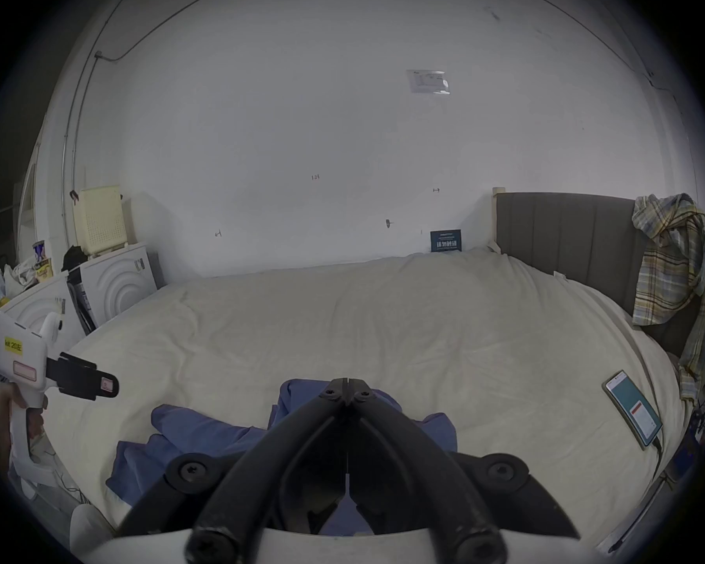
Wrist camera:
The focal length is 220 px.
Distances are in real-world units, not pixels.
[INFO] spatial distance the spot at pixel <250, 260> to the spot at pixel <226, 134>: 770 millimeters
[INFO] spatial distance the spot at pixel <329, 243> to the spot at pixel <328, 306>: 591 millimeters
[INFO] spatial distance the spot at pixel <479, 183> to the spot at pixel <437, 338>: 998 millimeters
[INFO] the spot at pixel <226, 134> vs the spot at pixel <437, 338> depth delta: 537 millimeters
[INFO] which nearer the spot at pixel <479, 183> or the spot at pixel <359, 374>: the spot at pixel <359, 374>
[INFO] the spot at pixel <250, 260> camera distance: 1193 millimeters
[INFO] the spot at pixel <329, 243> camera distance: 1145 millimeters
